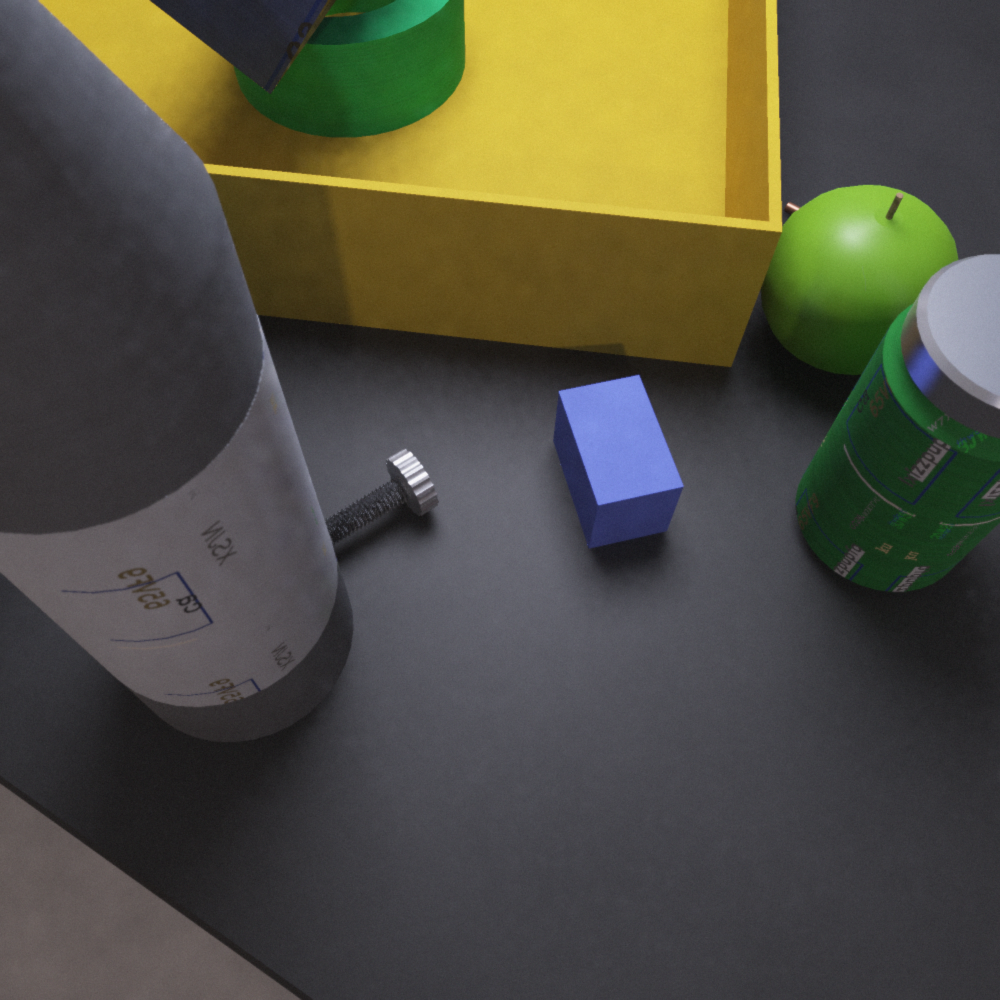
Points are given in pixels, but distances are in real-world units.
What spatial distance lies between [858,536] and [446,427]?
15.6 centimetres

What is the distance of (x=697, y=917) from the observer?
0.921ft

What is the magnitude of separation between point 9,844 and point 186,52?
2.763 ft

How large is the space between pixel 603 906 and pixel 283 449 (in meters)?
0.171

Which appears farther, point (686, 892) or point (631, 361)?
point (631, 361)

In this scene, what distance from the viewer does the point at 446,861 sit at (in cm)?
28.8

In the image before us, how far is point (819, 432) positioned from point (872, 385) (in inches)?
3.68

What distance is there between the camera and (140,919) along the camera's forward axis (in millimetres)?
933

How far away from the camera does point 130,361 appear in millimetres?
148

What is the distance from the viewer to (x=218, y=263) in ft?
0.529

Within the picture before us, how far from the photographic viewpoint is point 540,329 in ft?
1.233

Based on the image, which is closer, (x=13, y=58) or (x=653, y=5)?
(x=13, y=58)

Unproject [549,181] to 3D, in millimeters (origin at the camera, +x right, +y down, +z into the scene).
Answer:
(23, -146, 427)

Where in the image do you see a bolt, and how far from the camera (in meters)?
[387, 498], 0.332 meters

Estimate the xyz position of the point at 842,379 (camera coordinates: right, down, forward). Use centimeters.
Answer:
(13.9, -4.9, 37.9)

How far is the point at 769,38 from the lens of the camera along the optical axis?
36.5 centimetres

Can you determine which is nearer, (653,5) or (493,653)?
(493,653)

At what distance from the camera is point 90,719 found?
0.307 metres
